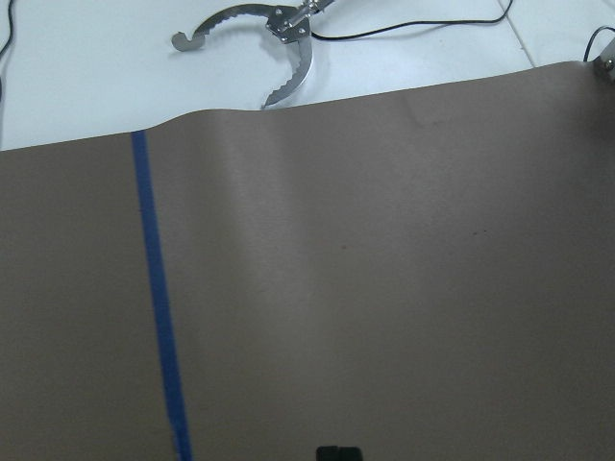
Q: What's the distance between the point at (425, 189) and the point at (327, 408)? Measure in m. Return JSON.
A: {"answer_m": 0.160}
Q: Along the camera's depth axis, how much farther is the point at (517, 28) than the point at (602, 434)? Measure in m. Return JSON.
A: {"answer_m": 0.260}
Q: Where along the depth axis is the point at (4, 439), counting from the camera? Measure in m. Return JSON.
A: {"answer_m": 0.243}
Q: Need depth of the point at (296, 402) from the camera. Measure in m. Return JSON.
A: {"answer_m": 0.258}
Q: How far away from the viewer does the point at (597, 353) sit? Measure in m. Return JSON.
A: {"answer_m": 0.276}
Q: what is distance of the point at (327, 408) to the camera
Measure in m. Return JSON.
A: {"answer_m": 0.258}
